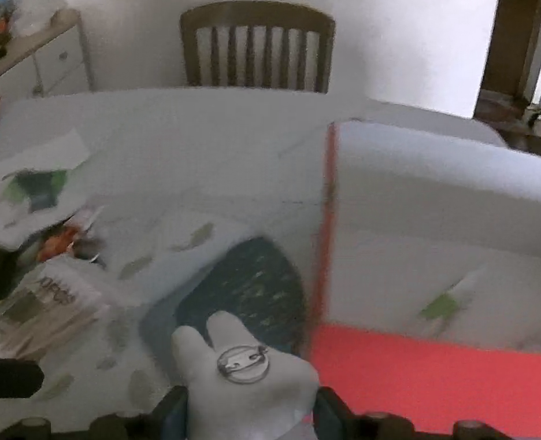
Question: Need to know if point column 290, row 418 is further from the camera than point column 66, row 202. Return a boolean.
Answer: false

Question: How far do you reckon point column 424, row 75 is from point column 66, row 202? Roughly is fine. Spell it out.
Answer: one hundred twenty centimetres

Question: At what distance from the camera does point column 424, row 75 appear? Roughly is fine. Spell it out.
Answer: one hundred twenty-eight centimetres

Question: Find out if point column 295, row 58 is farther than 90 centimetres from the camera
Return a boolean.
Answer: true

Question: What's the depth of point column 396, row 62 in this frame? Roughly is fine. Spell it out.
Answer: one hundred twenty-six centimetres

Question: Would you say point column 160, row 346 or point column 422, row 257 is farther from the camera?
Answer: point column 422, row 257

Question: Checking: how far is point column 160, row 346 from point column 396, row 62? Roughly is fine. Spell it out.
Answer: one hundred twenty-three centimetres

